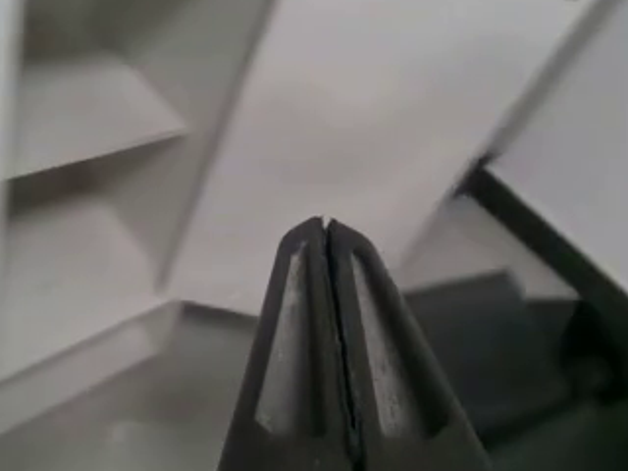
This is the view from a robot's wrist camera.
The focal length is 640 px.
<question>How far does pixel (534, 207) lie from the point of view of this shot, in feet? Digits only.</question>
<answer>5.0</answer>
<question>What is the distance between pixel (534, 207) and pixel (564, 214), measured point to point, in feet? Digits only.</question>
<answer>0.2</answer>
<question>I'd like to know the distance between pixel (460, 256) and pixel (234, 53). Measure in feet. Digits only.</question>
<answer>3.2</answer>
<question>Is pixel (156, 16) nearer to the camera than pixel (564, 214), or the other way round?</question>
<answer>pixel (156, 16)</answer>
